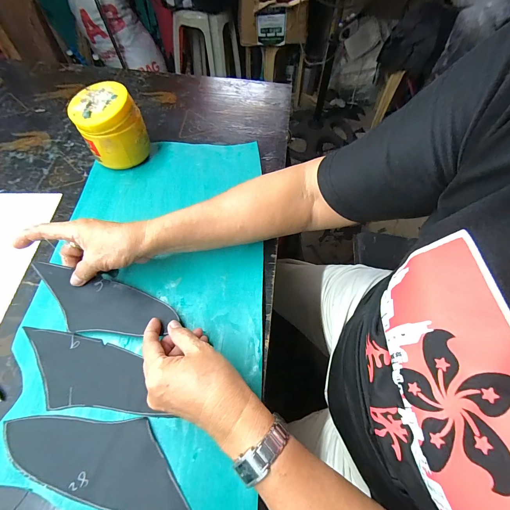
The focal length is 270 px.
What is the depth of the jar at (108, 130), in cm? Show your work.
Edges: (87, 86), (139, 164)
Physical size ≈ 15.2 cm
Size in pixels = √((139 − 87)² + (164 − 86)²) = 94 px
Distance from the camera = focal length × physical size ÷ size in pixels = 270 × 15.2 ÷ 94 = 43.7 cm
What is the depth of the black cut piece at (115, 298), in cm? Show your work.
Edges: (42, 279), (177, 313)
Physical size ≈ 16.7 cm
Size in pixels = √((177 − 42)² + (313 − 279)²) = 139 px
Distance from the camera = focal length × physical size ÷ size in pixels = 270 × 16.7 ÷ 139 = 32.4 cm
